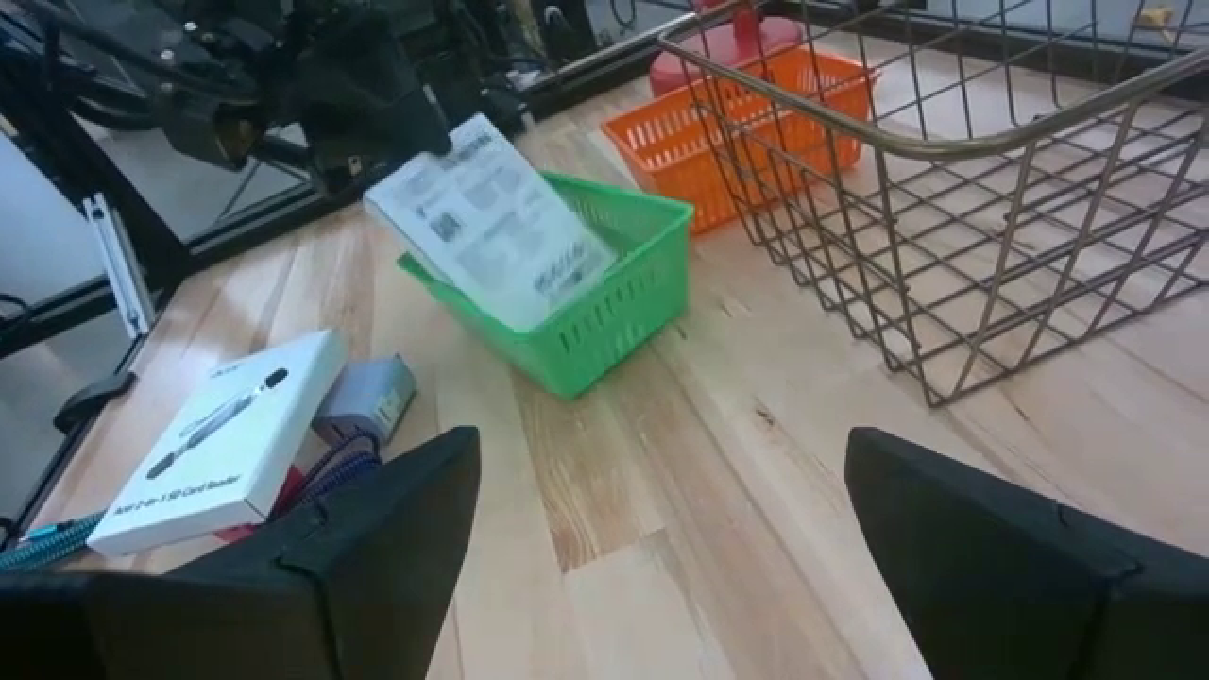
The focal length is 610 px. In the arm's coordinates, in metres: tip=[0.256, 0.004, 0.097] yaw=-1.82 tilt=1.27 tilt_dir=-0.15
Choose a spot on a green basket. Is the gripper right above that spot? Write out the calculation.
Green basket: pixel (586, 339)
Where the gripper would land: below the picture
Offset right in the picture ≈ -0.051 m
Offset up in the picture ≈ 0.163 m
Picture right, in the arm's axes = (cos(yaw), sin(yaw)) = (cos(-1.82), sin(-1.82)) = (-0.247, -0.969)
Picture up, in the arm's axes = (-sin(yaw), cos(yaw)) = (0.969, -0.247)
Move = offset right * picture right + offset up * picture up = -0.051 * (-0.247, -0.969) + 0.163 * (0.969, -0.247) = (0.171, 0.009) m
Target = tip + move = (0.256, 0.004) + (0.171, 0.009) = (0.427, 0.013) m
Distance to move = sqrt(0.171^2 + 0.009^2) = 0.171 m
Lined up (within 0.02 m)? 0.171 >= 0.02, so no
